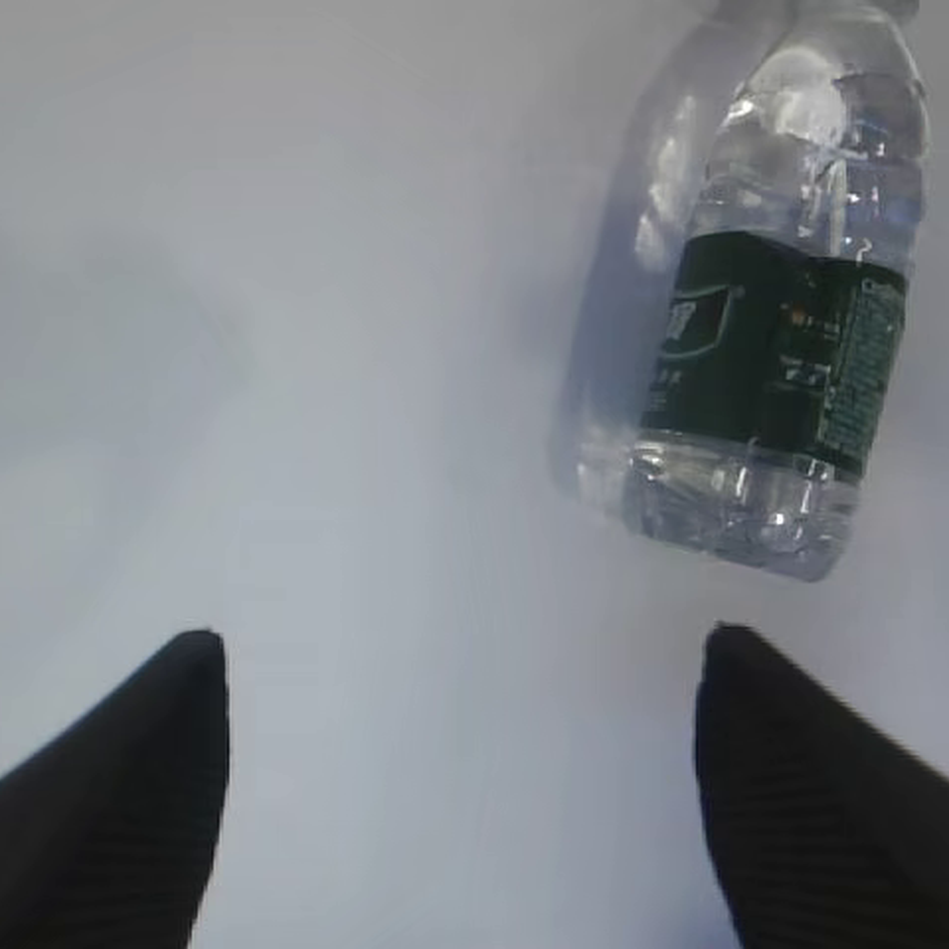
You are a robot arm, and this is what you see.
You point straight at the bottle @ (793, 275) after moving 0.084 m to the right and 0.024 m up.
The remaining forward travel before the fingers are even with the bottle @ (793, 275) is 0.142 m.
